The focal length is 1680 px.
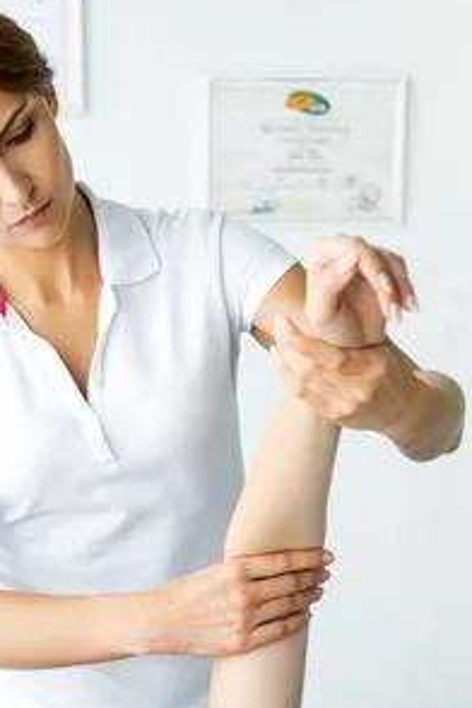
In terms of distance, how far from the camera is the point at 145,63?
2.66 meters

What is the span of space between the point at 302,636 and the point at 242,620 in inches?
4.8

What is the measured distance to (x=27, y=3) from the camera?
8.57ft

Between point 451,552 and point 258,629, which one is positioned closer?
point 258,629

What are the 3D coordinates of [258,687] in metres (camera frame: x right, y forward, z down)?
(0.02, 1.63, 0.33)

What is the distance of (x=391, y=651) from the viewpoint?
281cm

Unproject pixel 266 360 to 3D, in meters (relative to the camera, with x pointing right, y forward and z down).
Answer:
(0.05, 2.72, 0.01)

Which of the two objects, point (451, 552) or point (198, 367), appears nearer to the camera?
point (198, 367)

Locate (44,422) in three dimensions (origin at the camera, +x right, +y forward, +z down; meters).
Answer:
(-0.20, 1.71, 0.07)

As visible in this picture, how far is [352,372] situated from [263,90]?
123 centimetres

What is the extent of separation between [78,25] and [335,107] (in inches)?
17.1

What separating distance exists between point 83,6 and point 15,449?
1.12 m

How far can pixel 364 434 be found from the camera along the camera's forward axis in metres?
2.75

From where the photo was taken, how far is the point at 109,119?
8.74 ft

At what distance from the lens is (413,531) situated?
2791 millimetres

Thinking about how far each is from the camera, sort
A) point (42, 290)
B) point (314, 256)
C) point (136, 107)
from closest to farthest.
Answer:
point (314, 256) → point (42, 290) → point (136, 107)

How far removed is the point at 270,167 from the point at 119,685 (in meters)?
1.14

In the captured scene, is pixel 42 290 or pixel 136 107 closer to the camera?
pixel 42 290

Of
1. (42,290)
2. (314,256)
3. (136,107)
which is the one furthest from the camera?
(136,107)

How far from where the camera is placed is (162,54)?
266 cm

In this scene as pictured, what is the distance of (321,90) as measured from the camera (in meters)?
2.71

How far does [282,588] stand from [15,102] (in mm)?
528

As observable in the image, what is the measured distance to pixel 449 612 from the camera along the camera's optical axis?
9.27 ft
